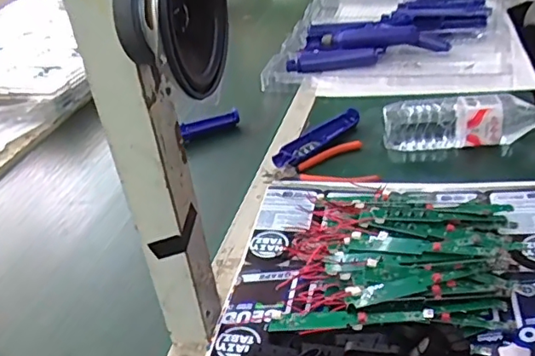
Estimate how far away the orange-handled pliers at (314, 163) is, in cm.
75.4
